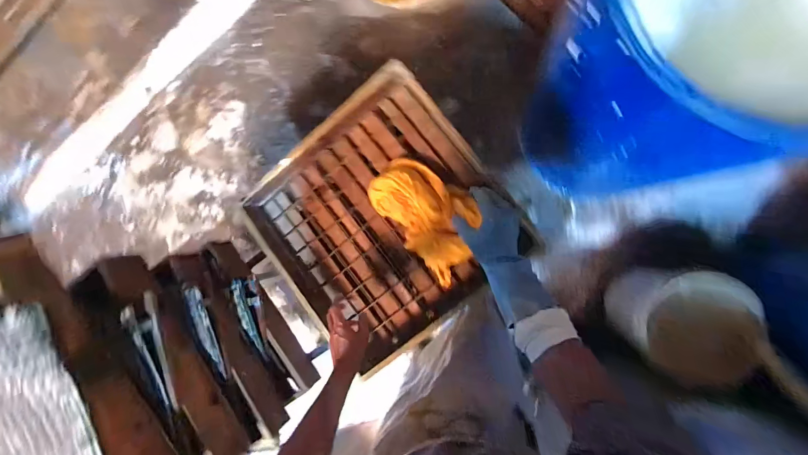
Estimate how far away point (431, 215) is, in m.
0.802
